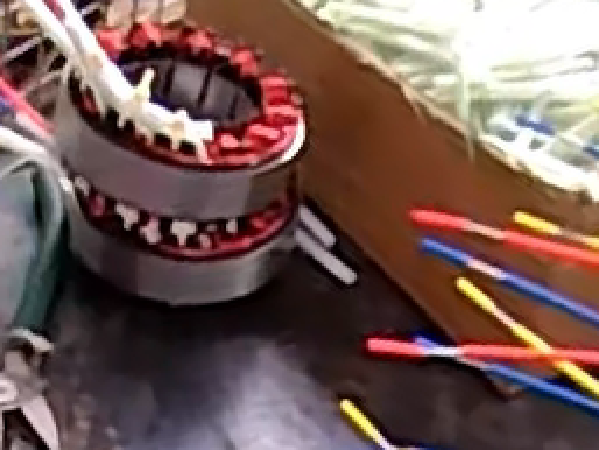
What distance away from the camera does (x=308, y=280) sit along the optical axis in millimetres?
587

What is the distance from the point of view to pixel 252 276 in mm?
562

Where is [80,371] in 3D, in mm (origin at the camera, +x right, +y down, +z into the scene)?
(-78, 52, 531)

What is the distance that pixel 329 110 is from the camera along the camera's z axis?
60.5cm

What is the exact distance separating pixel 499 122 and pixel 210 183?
0.385ft

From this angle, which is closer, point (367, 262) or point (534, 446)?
point (534, 446)

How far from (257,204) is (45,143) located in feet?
0.270

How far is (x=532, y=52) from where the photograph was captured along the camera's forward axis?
1.951 feet

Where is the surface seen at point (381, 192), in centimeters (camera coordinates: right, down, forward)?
(3.2, -1.3, 59.9)

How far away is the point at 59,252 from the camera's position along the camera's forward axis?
57.4 centimetres

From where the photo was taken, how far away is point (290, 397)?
541mm

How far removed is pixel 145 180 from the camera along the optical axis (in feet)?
1.702

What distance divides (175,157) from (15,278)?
0.096 m

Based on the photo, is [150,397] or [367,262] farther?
[367,262]

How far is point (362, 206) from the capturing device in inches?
23.71

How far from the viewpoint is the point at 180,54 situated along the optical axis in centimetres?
56.3

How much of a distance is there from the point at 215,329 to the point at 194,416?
47 mm

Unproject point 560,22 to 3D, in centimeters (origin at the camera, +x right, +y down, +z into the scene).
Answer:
(10.3, -8.0, 61.2)

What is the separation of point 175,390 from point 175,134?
0.310 ft

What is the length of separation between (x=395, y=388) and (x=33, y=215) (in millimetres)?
163
